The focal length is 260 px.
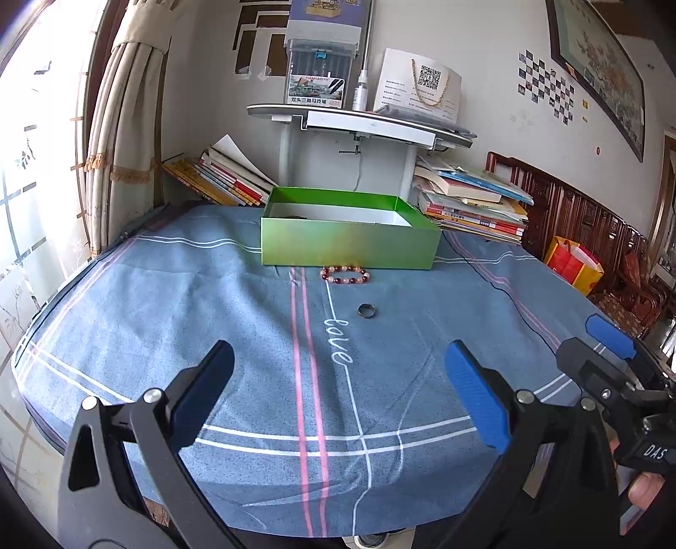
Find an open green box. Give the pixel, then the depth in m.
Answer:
[347,247], 0.373 m

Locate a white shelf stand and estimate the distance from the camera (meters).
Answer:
(359,123), 0.408 meters

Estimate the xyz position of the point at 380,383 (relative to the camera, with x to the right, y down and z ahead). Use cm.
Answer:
(3.8, 10.2, 21.4)

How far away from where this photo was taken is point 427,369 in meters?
0.231

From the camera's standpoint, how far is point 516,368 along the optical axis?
0.757 ft

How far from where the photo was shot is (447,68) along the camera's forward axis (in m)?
0.483

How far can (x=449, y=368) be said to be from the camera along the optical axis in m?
0.103

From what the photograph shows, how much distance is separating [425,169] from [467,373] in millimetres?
628

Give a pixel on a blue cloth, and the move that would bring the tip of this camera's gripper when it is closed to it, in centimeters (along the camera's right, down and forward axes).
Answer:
(211,304), offset (-14.7, 0.7, 14.5)

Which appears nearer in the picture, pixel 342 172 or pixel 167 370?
pixel 167 370

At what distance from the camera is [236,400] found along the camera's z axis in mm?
178

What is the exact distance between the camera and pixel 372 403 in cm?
19.4

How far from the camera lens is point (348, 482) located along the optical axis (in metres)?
0.132

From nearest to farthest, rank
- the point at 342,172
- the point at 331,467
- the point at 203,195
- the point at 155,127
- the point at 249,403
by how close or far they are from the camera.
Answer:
the point at 331,467 → the point at 249,403 → the point at 155,127 → the point at 203,195 → the point at 342,172

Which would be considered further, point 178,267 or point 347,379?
point 178,267

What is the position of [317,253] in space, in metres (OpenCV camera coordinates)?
(-0.029, -0.022, 0.370)

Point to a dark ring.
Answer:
(366, 311)

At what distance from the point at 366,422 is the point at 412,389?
0.056 m

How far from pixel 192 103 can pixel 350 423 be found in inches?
31.99

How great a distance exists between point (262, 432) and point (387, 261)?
11.86 inches

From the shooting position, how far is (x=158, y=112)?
0.390m
